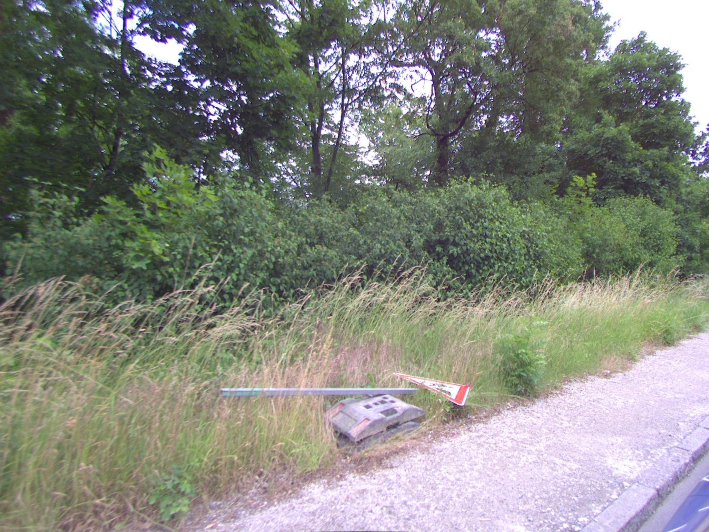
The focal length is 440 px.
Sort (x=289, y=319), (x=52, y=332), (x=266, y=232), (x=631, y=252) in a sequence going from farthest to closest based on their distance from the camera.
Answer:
(x=631, y=252) > (x=266, y=232) > (x=289, y=319) > (x=52, y=332)

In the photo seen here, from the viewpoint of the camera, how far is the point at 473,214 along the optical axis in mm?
6874

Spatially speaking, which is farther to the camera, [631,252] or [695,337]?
[631,252]

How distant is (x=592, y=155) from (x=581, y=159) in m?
0.48

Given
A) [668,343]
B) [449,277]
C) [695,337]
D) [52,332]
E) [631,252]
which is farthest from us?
[631,252]

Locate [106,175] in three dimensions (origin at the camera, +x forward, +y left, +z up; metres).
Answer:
(8.14, 4.53, 1.60)

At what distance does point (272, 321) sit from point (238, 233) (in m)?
0.96

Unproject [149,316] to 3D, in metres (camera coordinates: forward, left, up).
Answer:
(4.13, 1.90, -0.45)

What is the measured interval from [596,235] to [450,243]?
20.9 feet

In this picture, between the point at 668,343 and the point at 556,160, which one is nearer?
the point at 668,343

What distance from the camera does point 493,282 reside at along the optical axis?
7.09m

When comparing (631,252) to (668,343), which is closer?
(668,343)

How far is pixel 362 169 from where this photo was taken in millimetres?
12979

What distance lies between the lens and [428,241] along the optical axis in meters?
6.95

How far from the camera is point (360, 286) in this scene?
6.18 meters

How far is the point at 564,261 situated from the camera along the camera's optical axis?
907cm

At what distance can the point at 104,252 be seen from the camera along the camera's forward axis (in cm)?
456

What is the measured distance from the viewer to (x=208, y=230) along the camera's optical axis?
183 inches

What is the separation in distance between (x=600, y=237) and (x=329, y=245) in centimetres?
844

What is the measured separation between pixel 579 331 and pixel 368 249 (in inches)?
123

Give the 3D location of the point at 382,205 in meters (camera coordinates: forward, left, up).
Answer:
(6.34, -0.41, 0.84)

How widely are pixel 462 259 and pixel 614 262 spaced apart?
6760 millimetres

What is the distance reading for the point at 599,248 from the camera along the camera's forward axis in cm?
1103
